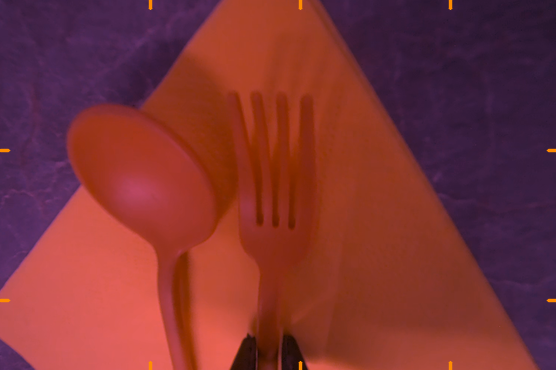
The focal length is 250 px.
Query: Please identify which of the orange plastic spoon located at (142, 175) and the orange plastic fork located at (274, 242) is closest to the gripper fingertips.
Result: Measured against the orange plastic spoon located at (142, 175) and the orange plastic fork located at (274, 242), the gripper tips sit closer to the orange plastic fork.
